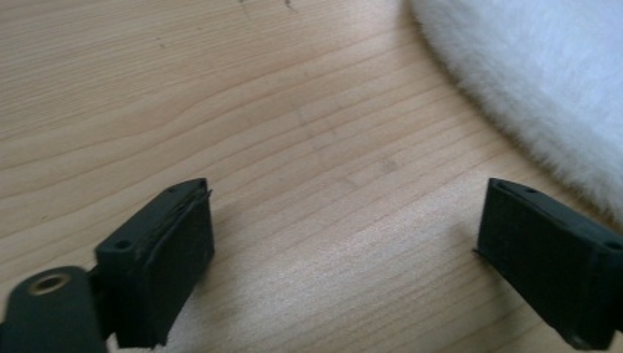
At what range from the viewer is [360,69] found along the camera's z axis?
0.137 metres

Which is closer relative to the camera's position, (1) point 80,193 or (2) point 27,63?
(1) point 80,193

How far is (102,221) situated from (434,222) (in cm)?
11.3

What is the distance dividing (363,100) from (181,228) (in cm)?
8.7

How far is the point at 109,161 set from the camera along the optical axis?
120mm

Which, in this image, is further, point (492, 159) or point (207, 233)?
point (492, 159)

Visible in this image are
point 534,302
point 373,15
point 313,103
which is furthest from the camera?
point 373,15

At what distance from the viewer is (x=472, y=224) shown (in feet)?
0.342

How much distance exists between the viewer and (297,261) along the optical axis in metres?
0.101

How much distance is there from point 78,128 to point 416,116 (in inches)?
5.32

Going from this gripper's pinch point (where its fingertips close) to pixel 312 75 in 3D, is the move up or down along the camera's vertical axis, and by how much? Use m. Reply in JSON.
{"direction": "up", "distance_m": 0.051}

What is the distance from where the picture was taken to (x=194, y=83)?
137 millimetres

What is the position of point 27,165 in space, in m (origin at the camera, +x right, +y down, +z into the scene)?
(-0.109, -0.004, 0.121)

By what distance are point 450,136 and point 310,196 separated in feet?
0.189

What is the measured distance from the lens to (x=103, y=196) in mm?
114

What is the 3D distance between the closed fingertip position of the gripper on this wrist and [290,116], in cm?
3.8

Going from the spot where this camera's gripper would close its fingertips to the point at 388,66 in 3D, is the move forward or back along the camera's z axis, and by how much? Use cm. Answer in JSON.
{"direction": "forward", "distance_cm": 2.3}

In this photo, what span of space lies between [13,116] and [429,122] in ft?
0.556

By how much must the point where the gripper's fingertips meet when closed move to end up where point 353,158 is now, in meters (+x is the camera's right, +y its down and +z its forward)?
(0.006, -0.014, 0.003)

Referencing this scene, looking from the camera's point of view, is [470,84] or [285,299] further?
[470,84]

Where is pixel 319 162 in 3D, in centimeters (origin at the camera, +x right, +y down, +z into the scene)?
(0.3, -0.5, 11.7)

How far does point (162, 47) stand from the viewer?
0.147 m

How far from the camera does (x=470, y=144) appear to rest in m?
0.118

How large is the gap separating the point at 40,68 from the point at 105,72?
0.031m

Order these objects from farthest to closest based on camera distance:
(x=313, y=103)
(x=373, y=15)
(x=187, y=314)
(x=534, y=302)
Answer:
(x=373, y=15), (x=313, y=103), (x=187, y=314), (x=534, y=302)

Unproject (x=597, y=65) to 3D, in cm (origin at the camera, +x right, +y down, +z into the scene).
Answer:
(12.0, -4.7, 13.3)

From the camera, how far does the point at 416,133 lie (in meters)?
0.121
